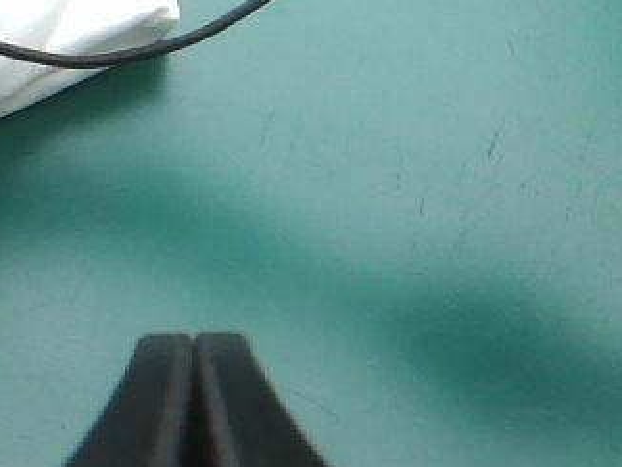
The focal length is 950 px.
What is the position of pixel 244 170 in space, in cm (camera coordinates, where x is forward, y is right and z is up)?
(44.9, -3.1, 3.0)

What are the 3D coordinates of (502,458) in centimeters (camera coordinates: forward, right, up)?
(41.4, 7.7, -9.1)

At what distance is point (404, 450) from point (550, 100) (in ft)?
0.683

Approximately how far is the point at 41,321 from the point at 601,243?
26.5 centimetres

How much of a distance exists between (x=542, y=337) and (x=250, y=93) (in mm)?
176

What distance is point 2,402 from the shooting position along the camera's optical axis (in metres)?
0.374

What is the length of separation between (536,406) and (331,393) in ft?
0.292

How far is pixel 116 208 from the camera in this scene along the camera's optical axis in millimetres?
424

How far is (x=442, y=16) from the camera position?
1.716 ft

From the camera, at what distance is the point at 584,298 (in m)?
0.459

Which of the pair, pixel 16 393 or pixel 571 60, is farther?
pixel 571 60

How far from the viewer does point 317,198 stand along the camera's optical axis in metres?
0.451

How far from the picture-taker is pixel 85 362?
38.9 centimetres

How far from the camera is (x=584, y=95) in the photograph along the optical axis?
0.518m

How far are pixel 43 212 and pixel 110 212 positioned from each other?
3.0cm

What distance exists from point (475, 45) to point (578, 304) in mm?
149

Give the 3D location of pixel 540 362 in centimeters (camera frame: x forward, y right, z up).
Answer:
(43.9, 9.8, -5.5)

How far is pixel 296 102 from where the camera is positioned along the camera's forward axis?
1.554 ft

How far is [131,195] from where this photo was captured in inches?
16.89
